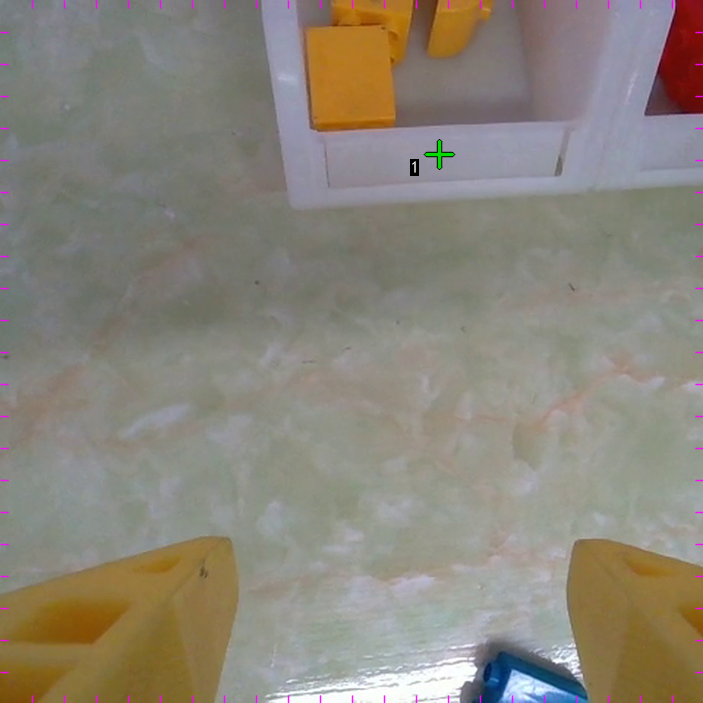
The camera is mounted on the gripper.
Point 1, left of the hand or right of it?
Right

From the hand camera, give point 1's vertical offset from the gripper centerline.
3.2 centimeters up

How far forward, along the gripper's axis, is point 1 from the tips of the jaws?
15.4 centimeters

